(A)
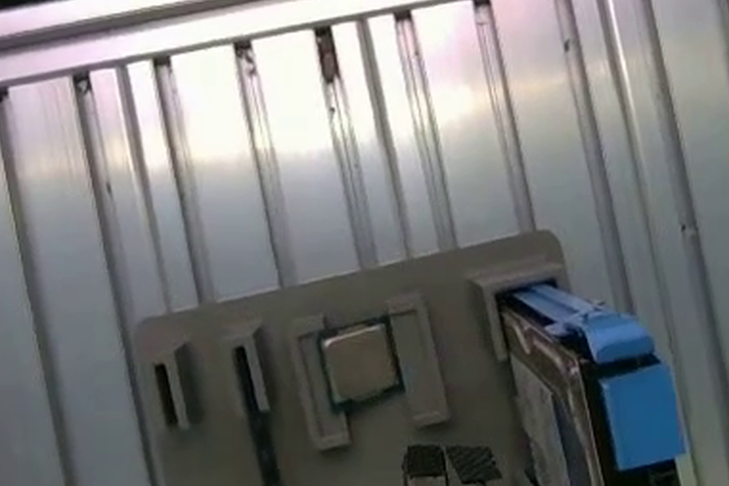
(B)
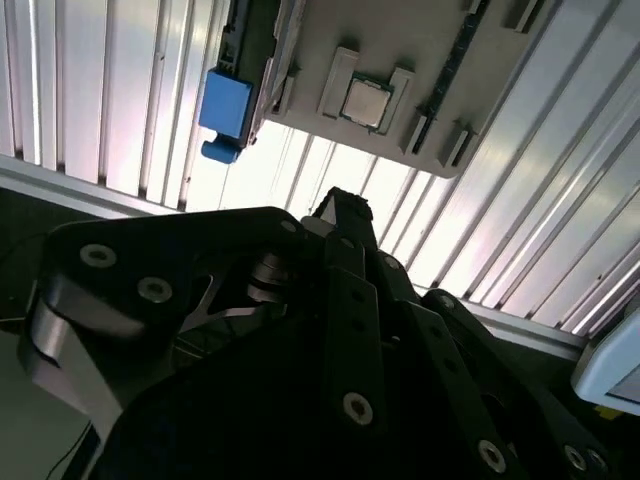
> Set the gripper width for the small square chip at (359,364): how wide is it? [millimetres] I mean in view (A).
32
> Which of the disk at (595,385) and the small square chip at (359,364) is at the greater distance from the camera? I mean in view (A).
small square chip
